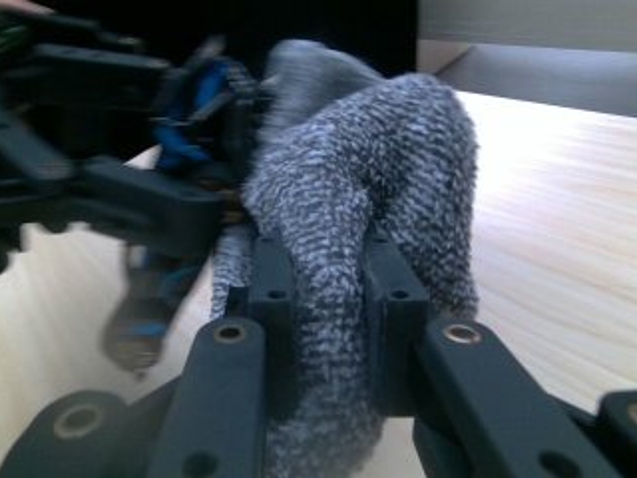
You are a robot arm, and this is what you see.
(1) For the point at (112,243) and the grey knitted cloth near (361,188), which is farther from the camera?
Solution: point at (112,243)
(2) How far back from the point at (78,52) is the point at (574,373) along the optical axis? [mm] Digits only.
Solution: 75
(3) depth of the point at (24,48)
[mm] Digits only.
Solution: 147
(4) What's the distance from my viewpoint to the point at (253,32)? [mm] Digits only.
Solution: 970
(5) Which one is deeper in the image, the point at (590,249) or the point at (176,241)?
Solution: point at (590,249)
